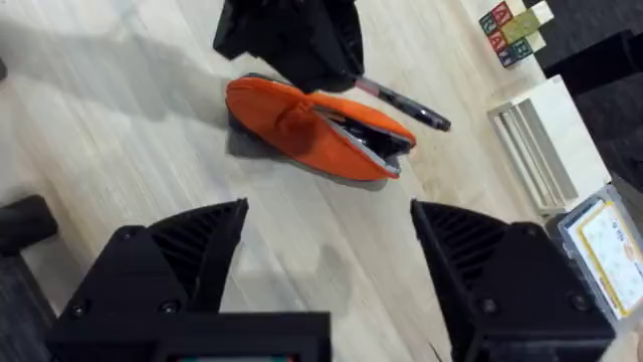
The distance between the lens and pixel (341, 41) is 257 millimeters.
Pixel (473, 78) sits 581 millimeters from the camera.
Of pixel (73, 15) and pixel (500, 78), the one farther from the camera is pixel (500, 78).
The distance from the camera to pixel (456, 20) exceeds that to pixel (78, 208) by 191 millimeters.
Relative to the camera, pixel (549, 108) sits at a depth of 549 millimeters.
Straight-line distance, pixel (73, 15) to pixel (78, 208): 222 millimeters.
